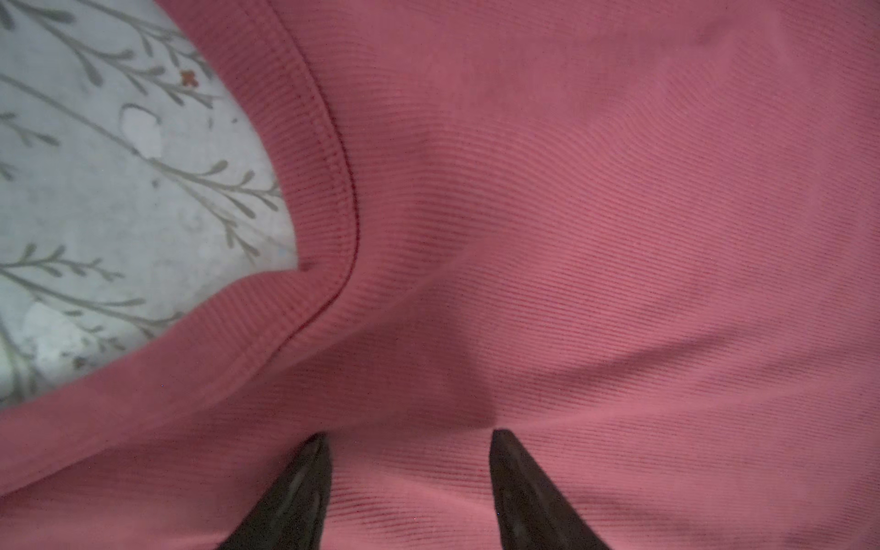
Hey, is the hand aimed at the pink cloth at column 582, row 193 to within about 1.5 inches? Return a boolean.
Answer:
false
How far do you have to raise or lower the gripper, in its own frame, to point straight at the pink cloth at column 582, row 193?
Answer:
Go 2.7 inches up.
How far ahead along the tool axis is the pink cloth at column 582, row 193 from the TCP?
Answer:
Still 1.0 inches.
